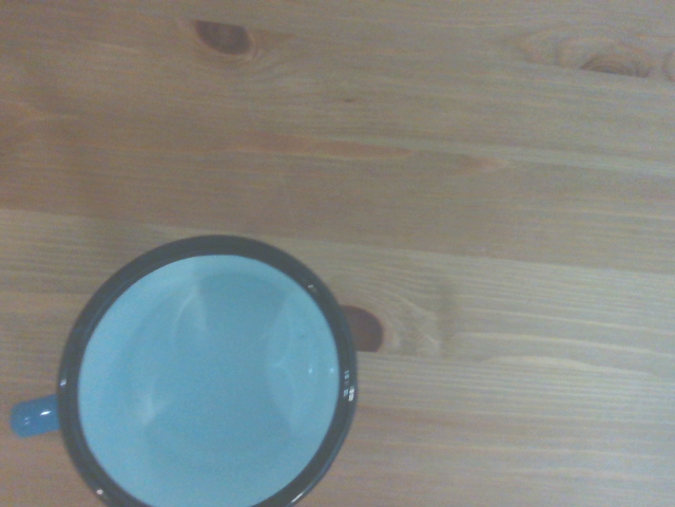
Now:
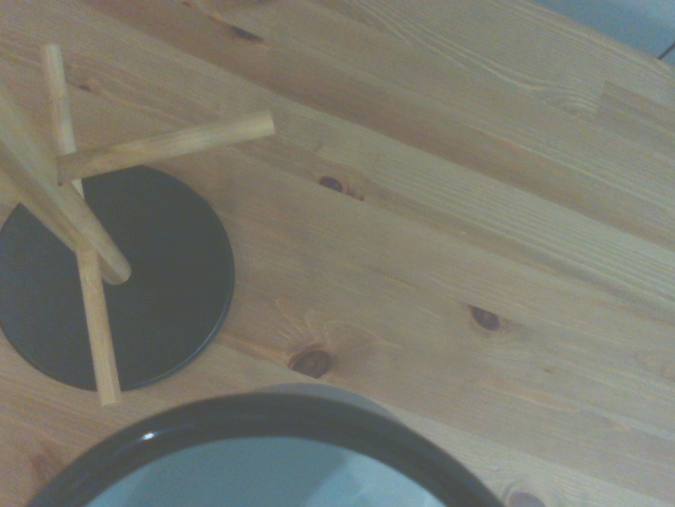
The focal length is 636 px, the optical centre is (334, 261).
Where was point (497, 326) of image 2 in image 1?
[246, 47]
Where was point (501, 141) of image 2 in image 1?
out of view
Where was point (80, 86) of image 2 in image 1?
out of view
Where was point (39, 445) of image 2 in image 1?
out of view
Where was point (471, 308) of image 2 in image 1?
[196, 25]
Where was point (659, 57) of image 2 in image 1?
out of view
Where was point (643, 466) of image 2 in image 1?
[546, 218]
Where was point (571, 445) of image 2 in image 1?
[410, 211]
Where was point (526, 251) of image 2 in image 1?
out of view
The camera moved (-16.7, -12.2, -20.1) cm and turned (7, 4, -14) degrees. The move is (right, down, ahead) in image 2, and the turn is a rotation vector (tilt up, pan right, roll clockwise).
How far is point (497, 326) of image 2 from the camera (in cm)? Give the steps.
In image 1: (246, 47)
Lens distortion: small
Without the rotation = (246, 47) rotated by (-7, -4, 14) degrees = (249, 109)
Parallax in x = 249 - 497 = -248 px
Pixels from centre = 249 - 334 = -85 px
Depth = (focal length × move right - pixels from centre × move ahead) / parallax = (636 × (-16.7) - (-85) × (-20.1)) / (-248) = (-10621.2 - 1708.5) / (-248) = -12329.7 / (-248) = 49.7 cm
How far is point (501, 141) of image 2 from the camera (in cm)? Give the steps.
In image 1: out of view, so can't triangulate
Depth by eye ≈ 52.9 cm
